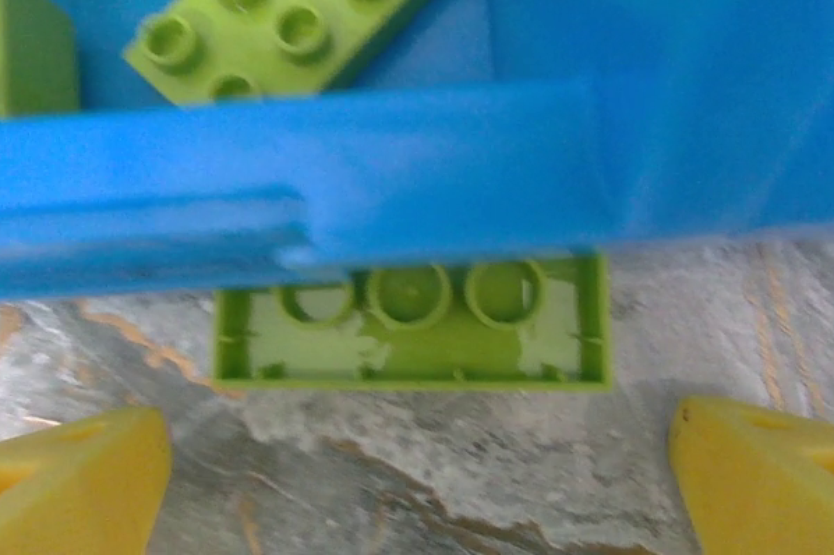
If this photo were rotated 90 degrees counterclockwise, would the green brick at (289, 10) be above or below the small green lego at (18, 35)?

above

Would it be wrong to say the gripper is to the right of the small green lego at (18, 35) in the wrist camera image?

no

